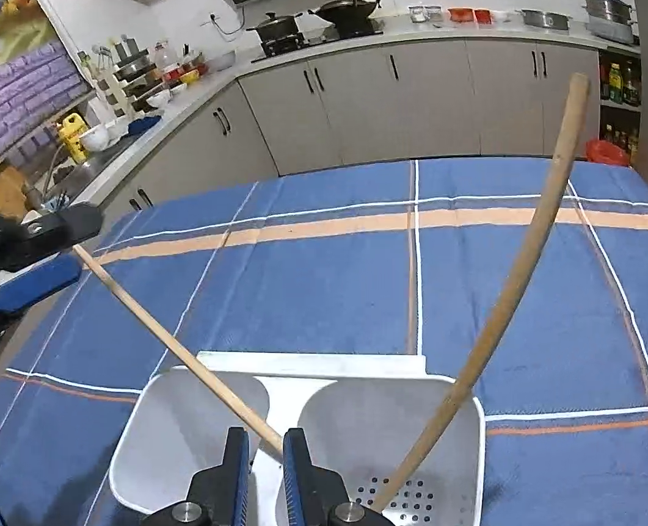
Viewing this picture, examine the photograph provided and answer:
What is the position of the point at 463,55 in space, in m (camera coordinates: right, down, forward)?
(0.721, -1.062, 1.580)

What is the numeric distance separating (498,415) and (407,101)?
1.905 meters

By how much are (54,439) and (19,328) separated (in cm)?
57.9

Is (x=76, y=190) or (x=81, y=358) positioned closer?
(x=81, y=358)

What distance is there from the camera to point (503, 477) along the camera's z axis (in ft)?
0.553

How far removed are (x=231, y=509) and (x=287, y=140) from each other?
2164 mm

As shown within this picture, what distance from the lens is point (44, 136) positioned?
4.069ft

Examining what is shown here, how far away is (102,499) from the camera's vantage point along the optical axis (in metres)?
0.200

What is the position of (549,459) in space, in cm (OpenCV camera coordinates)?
(13.8, 10.2, 16.8)

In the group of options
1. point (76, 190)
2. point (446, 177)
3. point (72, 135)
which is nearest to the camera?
point (446, 177)

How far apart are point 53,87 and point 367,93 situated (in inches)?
59.92

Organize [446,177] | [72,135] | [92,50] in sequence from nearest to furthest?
[446,177], [72,135], [92,50]

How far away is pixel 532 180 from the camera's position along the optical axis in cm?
37.1

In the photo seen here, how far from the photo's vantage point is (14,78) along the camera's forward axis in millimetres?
1051

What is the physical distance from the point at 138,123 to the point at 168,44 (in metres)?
1.272

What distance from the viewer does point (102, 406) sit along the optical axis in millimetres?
271

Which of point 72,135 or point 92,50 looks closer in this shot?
point 72,135

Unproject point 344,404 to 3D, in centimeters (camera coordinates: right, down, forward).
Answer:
(0.9, 5.7, 14.4)

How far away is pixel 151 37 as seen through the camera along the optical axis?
6.511ft

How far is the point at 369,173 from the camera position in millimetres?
450

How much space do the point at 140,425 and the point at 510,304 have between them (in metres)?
0.165

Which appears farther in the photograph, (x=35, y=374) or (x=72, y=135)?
(x=72, y=135)

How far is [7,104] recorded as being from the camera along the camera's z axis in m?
1.030
